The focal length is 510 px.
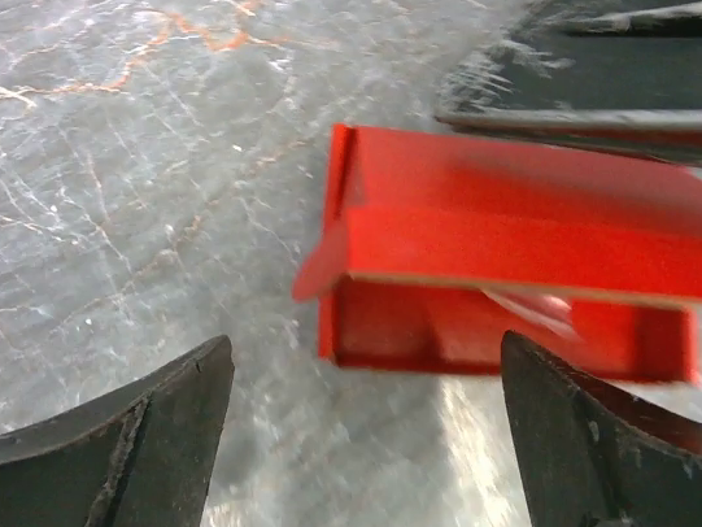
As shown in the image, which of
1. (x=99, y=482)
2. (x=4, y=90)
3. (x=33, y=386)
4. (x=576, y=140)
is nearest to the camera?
(x=99, y=482)

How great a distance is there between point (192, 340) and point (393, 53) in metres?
0.14

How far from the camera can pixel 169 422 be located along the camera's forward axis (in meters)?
0.10

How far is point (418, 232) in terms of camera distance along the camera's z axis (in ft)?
0.31

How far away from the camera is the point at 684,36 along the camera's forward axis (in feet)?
0.35

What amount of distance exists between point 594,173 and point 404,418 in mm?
104

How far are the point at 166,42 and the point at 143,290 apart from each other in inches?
3.84

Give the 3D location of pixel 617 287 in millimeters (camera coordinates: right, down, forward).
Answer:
(50, 4, 93)

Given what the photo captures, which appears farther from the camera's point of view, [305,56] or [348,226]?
[305,56]

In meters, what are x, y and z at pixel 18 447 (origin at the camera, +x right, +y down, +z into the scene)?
(-0.049, 0.027, 0.075)

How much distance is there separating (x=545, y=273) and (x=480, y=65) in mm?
65

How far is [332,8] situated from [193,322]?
0.14m

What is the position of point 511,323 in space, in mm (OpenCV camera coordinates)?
(61, 23, 191)

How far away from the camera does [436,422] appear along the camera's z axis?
0.597ft

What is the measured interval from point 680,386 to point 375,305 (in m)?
0.12

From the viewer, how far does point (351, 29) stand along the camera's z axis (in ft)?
0.69

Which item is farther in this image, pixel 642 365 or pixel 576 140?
pixel 642 365

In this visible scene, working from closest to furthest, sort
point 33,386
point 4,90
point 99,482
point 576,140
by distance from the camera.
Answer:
1. point 99,482
2. point 576,140
3. point 33,386
4. point 4,90

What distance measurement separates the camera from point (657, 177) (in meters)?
0.15

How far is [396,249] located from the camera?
93mm

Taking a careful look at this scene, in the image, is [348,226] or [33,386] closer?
[348,226]

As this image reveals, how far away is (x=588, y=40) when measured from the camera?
4.60 inches

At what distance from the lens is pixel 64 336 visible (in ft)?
0.58
